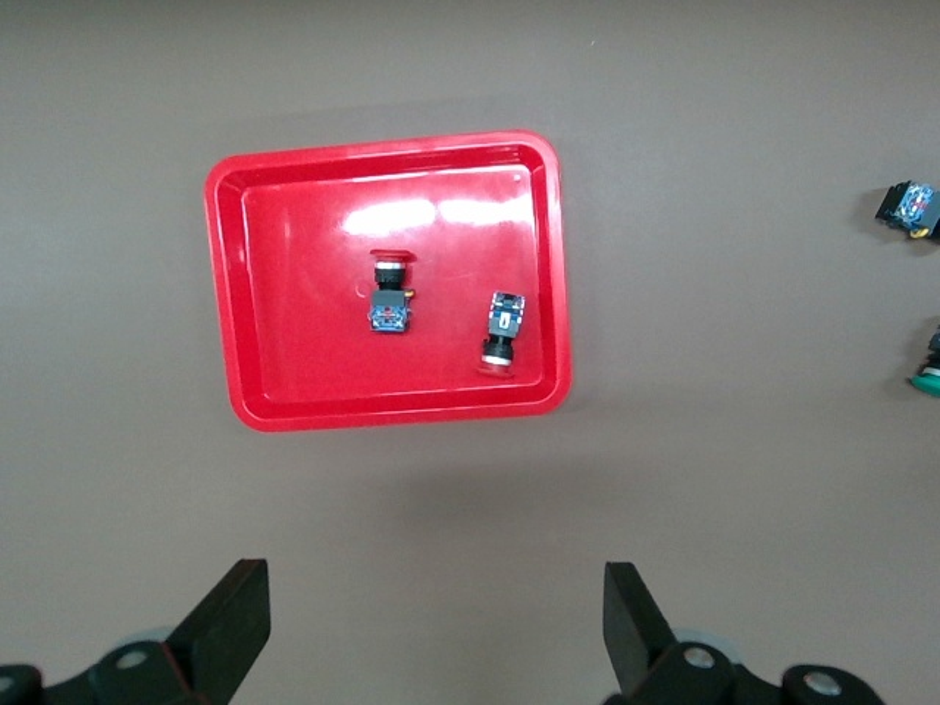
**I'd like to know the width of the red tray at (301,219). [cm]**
32.9 cm.

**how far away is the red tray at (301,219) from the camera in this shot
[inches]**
21.9 in.

